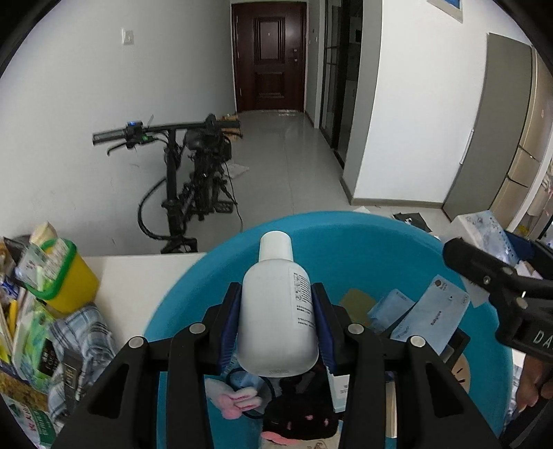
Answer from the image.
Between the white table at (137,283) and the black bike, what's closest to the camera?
white table
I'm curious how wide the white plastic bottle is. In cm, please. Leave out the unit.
3.5
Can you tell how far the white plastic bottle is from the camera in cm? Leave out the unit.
9.0
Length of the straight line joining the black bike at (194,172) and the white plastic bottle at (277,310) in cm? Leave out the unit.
103.0
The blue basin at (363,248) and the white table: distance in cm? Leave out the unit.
31.0
